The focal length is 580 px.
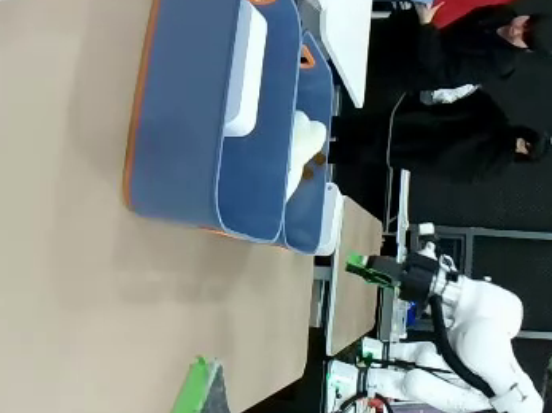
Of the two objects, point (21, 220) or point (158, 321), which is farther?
point (158, 321)

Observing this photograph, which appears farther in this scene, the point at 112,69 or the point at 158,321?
the point at 158,321

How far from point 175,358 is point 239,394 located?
8.53 inches

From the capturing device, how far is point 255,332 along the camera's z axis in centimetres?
86.0

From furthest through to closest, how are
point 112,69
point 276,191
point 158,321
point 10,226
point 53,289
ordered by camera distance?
point 276,191 > point 158,321 > point 112,69 > point 53,289 > point 10,226

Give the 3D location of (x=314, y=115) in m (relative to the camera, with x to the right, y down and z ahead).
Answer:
(0.056, -0.138, 0.866)

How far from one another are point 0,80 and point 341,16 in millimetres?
1144

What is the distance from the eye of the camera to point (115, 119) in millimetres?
490

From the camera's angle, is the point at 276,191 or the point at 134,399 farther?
the point at 276,191

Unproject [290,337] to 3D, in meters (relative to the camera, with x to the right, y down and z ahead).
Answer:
(0.023, 0.243, 1.052)

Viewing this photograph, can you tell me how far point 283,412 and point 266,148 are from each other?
1667 millimetres

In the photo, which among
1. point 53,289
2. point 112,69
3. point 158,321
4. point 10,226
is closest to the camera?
point 10,226

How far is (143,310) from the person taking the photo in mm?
550

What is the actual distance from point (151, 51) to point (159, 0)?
0.05m

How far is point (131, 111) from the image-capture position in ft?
1.68

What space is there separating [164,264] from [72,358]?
0.17 meters

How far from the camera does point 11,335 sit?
1.210ft

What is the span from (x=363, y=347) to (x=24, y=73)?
233.1 centimetres

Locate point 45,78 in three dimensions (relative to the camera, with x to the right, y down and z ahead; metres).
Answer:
(-0.171, -0.092, 0.395)

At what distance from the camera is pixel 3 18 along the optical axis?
345 millimetres

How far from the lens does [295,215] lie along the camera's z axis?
830mm

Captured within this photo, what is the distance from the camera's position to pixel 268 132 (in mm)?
677

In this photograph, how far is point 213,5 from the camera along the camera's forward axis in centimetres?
50.1
